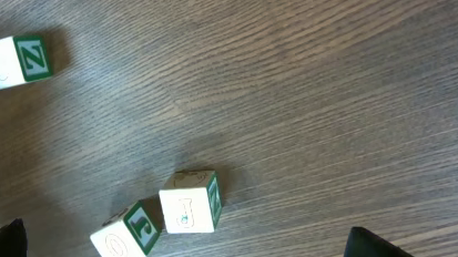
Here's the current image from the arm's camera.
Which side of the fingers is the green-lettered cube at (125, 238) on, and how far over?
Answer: left 3.8 centimeters
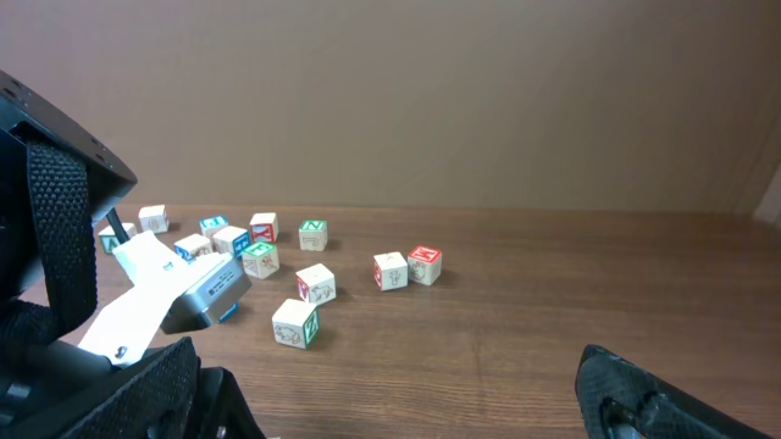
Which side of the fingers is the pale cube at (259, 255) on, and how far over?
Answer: left 14.4 centimeters
